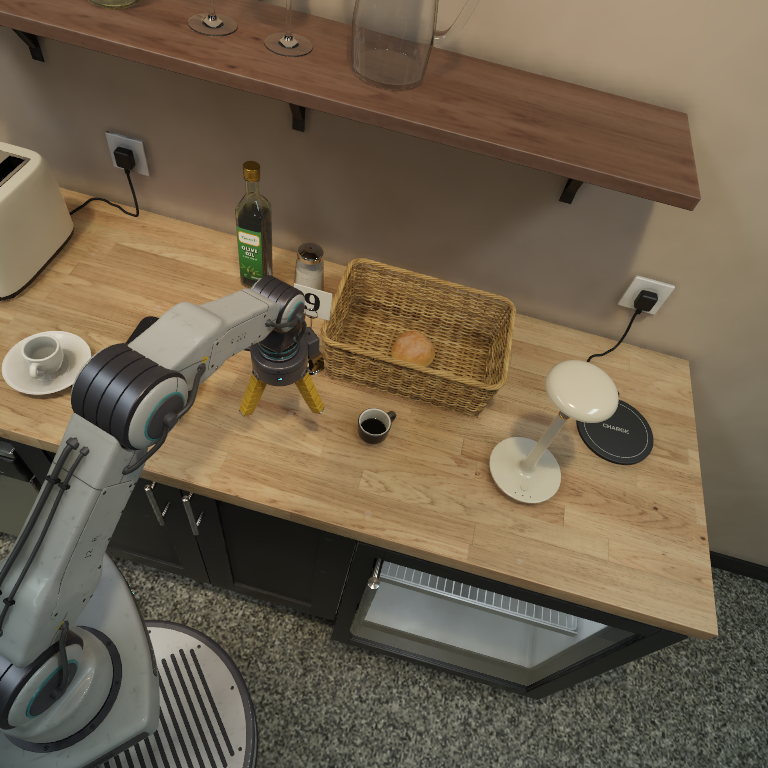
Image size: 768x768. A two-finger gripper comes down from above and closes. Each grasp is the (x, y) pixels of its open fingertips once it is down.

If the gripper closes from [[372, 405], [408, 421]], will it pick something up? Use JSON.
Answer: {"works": false, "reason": "slips"}

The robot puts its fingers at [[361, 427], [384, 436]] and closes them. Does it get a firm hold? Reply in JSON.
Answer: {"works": false, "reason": "too_narrow"}

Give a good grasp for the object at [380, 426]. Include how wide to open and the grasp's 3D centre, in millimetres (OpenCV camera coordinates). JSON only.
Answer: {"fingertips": [[350, 430], [392, 441]], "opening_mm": 81, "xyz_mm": [-24, 98, 1098]}

